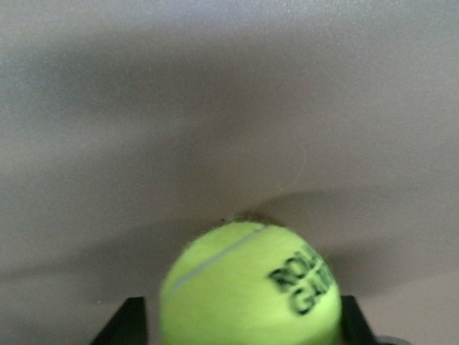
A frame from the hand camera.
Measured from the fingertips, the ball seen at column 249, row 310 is 2 in away.
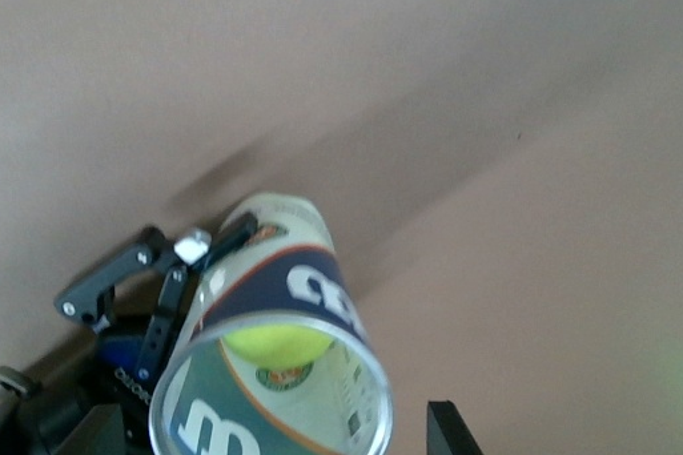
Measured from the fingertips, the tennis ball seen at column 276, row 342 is 2 in away.
